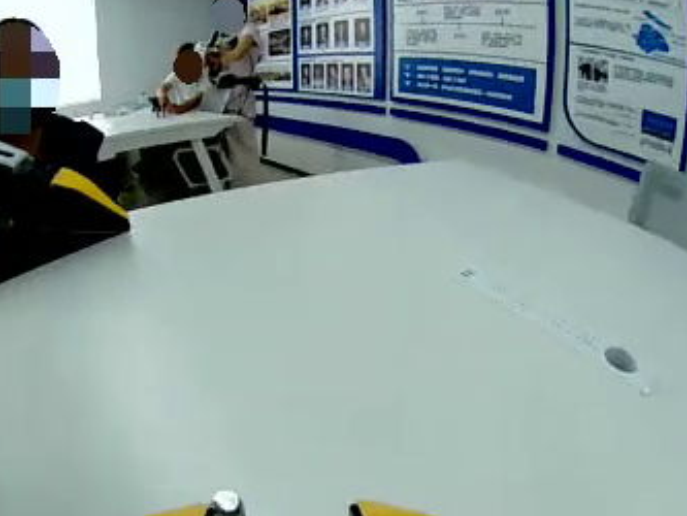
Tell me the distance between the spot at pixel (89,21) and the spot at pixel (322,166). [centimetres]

291.0 cm.

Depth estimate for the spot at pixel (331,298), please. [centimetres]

44.3 cm.

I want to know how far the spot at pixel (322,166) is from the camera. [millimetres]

3666 mm.

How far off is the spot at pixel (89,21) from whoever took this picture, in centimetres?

345.2 cm.

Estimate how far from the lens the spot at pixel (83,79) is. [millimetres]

3637 mm.

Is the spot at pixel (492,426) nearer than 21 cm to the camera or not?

Nope.

